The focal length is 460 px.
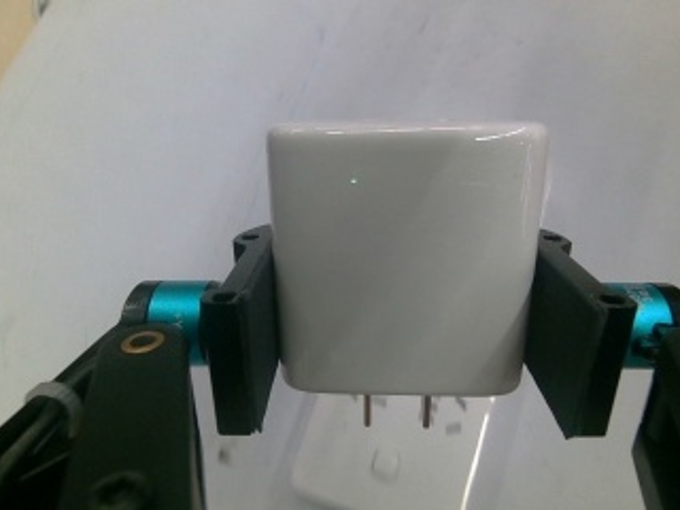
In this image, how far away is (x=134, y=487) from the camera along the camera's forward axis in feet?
0.158

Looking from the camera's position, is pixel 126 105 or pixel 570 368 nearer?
pixel 570 368

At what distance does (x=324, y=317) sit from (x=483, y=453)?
20.1 centimetres

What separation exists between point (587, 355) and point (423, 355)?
0.030 meters

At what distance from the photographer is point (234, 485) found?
24.8 cm

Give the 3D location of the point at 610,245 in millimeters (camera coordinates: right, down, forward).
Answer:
(168, -6, 278)

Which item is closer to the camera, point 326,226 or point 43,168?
point 326,226

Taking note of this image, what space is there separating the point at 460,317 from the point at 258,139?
9.87 inches

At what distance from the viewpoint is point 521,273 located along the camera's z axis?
8.4 centimetres

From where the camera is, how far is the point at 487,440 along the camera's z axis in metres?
0.248

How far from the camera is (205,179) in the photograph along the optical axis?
0.302 m

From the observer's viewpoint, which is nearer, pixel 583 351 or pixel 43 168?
pixel 583 351

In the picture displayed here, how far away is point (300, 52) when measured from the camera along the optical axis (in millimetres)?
325

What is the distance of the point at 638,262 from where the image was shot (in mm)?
275

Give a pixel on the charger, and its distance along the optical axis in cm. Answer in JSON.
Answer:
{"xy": [404, 264], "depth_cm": 8.4}

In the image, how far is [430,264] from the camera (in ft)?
0.275

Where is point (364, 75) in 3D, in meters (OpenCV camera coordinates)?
(0.017, -0.125, 0.318)

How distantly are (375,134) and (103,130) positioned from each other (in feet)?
0.977
